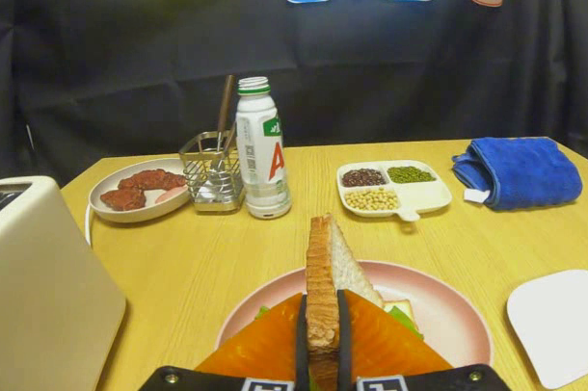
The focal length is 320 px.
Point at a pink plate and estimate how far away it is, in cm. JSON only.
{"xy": [452, 325], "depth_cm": 22.1}
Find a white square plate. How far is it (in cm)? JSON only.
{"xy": [572, 315], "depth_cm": 20.1}
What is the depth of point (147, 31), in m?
0.608
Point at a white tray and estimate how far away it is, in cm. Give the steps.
Pixel: (421, 195)
Edges: (338, 190), (448, 190)
Apparent size = 448 − 338 = 110 px
Actual size ≈ 16.4 cm
Depth = focal length × actual size ÷ apparent size = 320 × 16.4 ÷ 110 = 47.7 cm
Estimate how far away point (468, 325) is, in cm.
21.1
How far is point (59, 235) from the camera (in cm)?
16.1
